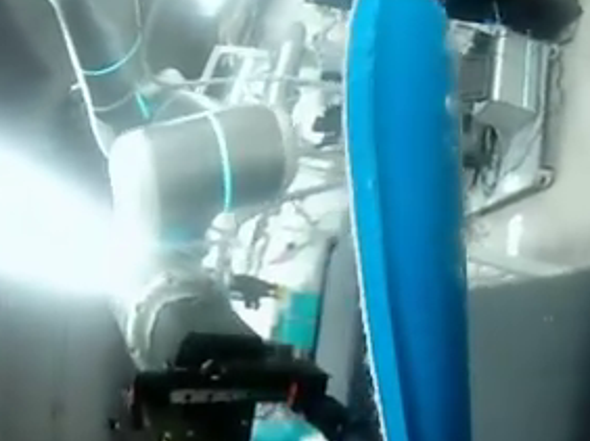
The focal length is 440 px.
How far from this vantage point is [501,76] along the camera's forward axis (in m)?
1.654

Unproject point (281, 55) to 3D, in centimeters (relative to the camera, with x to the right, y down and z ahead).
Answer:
(-10.0, -70.3, 181.2)

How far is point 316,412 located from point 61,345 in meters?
4.550

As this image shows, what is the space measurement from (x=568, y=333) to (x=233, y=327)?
24.3 centimetres

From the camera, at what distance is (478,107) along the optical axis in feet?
5.711

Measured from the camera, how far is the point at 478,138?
2.066 meters

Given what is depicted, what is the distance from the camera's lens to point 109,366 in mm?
4991

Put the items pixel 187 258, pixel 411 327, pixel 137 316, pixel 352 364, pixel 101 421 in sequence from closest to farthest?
1. pixel 411 327
2. pixel 137 316
3. pixel 187 258
4. pixel 352 364
5. pixel 101 421

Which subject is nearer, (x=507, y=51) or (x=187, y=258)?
(x=187, y=258)

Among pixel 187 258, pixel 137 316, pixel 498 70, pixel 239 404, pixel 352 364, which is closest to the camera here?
pixel 239 404

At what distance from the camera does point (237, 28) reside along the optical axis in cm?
554.0

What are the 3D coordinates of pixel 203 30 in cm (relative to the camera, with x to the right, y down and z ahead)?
(-130.5, -242.2, 522.6)

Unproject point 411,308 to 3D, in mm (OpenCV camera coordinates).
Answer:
(16, 12, 58)

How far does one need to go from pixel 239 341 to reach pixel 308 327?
2.600 meters

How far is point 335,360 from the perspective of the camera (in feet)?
4.924

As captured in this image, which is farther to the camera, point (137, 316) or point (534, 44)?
point (534, 44)

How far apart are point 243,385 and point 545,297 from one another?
243 mm

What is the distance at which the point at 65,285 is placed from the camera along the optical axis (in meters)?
4.055

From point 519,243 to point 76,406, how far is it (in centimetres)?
460.7

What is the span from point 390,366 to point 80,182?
449.4 cm

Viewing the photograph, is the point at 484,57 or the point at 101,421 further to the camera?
the point at 101,421

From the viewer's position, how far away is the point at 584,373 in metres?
0.234

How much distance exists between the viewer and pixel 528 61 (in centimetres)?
167.5
